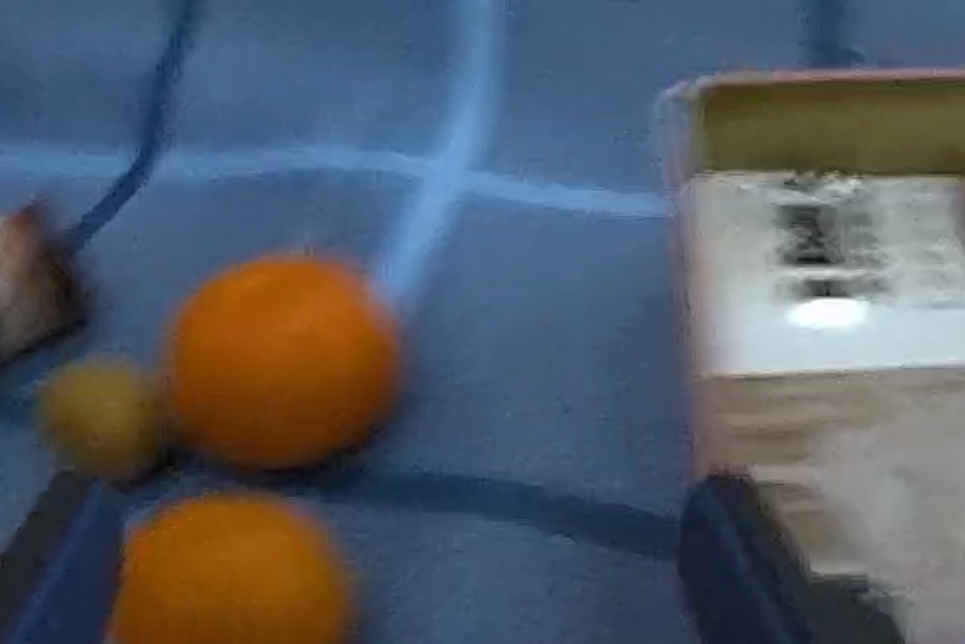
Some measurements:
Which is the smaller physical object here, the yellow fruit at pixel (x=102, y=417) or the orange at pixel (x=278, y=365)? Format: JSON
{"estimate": "yellow fruit"}
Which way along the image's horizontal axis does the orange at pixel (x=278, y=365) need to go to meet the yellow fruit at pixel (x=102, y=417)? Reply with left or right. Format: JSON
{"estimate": "left"}
